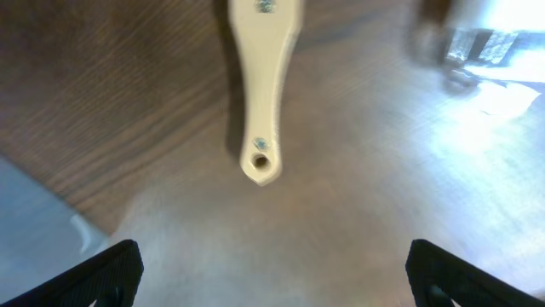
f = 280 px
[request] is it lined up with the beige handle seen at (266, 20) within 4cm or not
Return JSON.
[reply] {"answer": false}
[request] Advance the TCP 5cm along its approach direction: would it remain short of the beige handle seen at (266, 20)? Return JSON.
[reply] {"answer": true}
